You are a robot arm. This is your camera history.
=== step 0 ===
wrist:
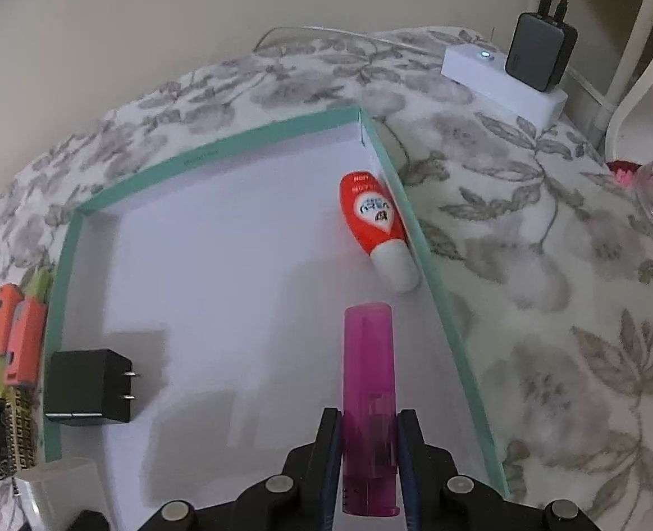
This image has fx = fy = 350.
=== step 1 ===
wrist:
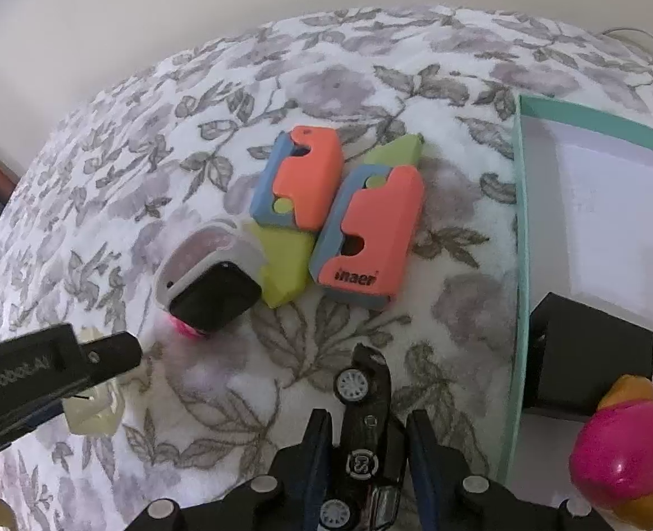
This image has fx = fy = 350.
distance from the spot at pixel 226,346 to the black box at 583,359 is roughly 6 inches
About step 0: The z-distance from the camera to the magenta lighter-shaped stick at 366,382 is 4 inches.
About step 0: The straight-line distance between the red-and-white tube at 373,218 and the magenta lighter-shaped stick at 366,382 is 4 inches.
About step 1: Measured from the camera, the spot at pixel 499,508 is 2 inches away.
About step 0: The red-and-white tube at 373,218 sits 7 inches from the camera.
